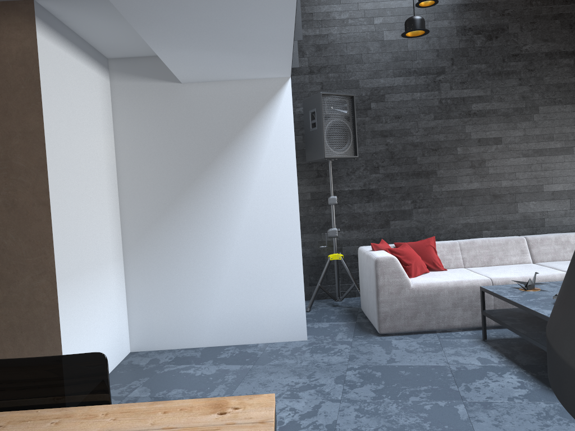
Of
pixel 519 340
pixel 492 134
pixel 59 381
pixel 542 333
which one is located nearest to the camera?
pixel 59 381

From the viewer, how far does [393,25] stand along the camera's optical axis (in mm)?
5784

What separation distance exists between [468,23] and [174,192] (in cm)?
400

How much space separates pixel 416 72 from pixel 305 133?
60.8 inches

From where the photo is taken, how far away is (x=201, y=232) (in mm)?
4224

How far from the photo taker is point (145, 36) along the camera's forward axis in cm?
297

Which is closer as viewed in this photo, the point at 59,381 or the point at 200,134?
the point at 59,381

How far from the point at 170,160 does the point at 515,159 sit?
4.03 meters

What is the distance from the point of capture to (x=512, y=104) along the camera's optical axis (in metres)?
5.83

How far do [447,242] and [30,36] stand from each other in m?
3.97

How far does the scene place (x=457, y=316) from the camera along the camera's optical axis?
13.8ft

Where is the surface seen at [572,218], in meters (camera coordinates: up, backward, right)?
(-0.04, -5.89, 3.37)

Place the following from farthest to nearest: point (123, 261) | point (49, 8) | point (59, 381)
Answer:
point (123, 261), point (49, 8), point (59, 381)

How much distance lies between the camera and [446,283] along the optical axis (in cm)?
423

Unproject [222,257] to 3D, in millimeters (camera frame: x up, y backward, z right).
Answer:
(-364, -4233, -556)

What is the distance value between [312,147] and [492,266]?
2.18 metres

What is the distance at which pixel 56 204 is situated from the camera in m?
3.05

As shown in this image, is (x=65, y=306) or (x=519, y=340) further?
(x=519, y=340)

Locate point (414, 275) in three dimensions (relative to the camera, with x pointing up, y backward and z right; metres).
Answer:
(-0.55, -4.49, 1.15)

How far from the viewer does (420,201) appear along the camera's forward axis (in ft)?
19.2

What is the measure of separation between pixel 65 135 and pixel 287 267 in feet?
6.59

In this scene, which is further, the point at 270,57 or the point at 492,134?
the point at 492,134

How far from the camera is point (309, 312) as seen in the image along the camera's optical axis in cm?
526
